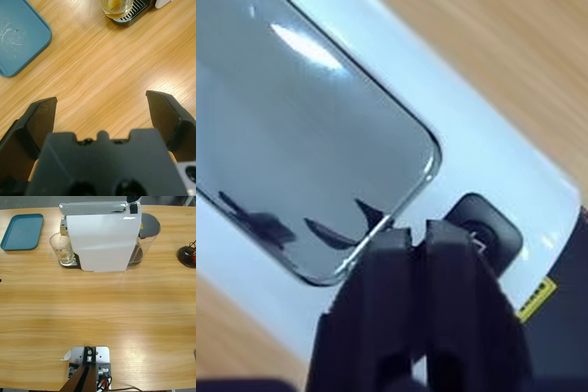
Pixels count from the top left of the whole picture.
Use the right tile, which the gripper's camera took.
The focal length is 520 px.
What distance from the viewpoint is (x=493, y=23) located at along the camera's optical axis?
0.358 m

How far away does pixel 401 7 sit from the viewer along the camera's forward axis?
1.172 ft

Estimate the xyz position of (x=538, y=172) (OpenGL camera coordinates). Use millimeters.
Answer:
(40, 6, -143)

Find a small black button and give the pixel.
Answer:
(483, 233)

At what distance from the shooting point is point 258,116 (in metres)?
0.132

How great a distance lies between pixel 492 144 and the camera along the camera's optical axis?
0.457ft

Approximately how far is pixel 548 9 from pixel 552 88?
0.052m

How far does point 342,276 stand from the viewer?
0.430 feet

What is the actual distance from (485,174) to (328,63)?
4.8 cm

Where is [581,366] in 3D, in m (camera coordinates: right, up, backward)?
(0.069, -0.062, -0.182)

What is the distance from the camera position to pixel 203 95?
13.2 centimetres

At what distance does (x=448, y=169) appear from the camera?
0.435ft

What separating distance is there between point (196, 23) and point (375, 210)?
0.204ft

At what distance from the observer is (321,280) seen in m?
0.131

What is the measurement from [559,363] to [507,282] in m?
0.072
